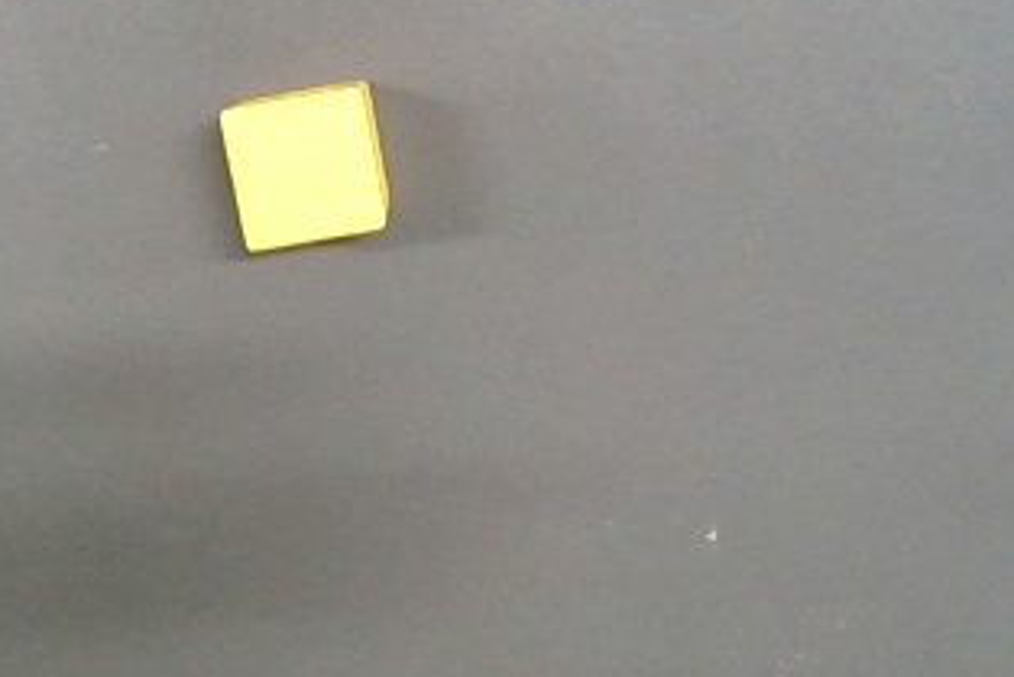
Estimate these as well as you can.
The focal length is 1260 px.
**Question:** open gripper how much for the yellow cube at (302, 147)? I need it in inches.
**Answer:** Probably around 2.0 inches.

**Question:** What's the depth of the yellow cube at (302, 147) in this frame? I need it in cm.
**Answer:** It's about 43.0 centimetres away.

